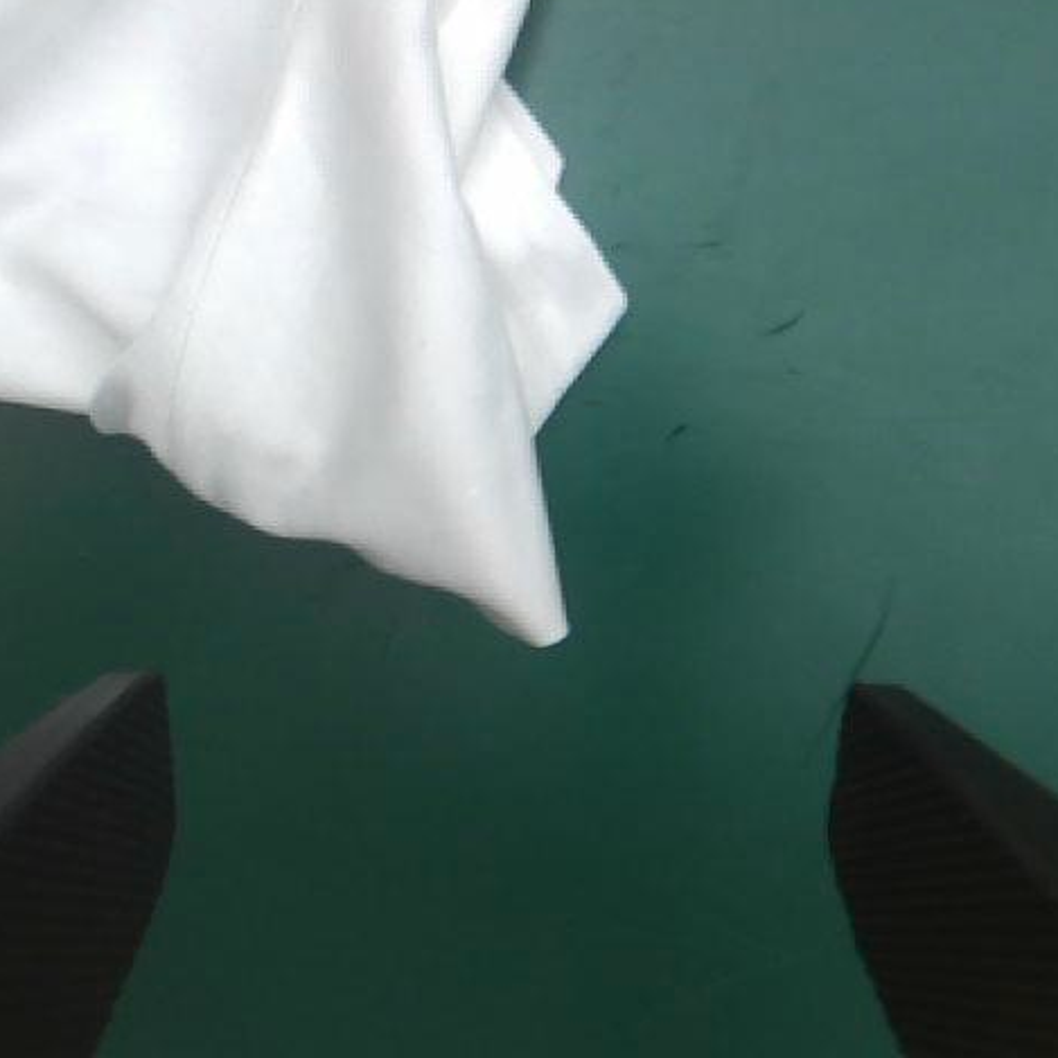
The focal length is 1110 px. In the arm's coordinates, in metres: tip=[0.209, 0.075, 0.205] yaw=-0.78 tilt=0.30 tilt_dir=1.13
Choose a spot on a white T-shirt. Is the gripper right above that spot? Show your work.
White T-shirt: at (235, 217)
Going straight down, the gripper lands at: (556, 560)
Error right in the image ≈ -0.073 m
Error up in the image ≈ 0.075 m
Image right, in the arm's axes = (cos(yaw), sin(yaw)) = (cos(-0.78), sin(-0.78)) = (0.711, -0.703)
Image up, in the arm's axes = (-sin(yaw), cos(yaw)) = (0.703, 0.711)
Move = error right · image right + error up · image up = -0.073 · (0.711, -0.703) + 0.075 · (0.703, 0.711) = (0.001, 0.105) m
Target = tip + move = (0.209, 0.075) + (0.001, 0.105) = (0.210, 0.180) m
Length of the move = √(0.001² + 0.105²) = 0.105 m
Lined up (within 0.02 m)? 0.105 ≥ 0.02, so no
